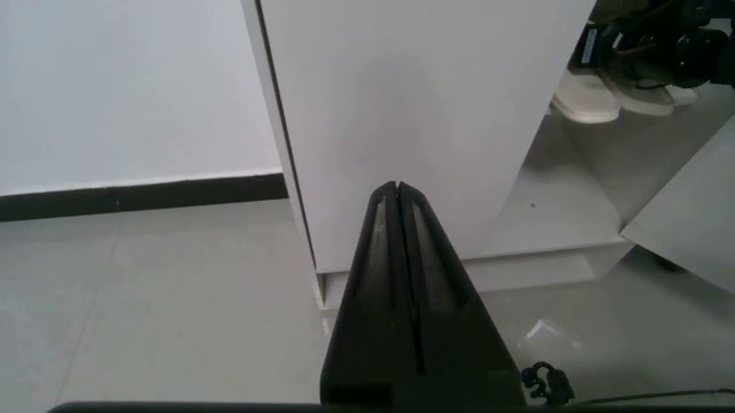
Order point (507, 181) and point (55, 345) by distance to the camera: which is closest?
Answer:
point (507, 181)
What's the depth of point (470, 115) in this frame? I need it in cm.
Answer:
about 31.4 cm
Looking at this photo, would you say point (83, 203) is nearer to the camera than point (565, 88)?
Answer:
no
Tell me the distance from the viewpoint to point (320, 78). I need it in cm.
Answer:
about 27.1 cm
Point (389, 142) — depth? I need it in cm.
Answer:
about 32.7 cm
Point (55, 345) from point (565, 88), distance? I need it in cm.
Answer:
about 76.0 cm
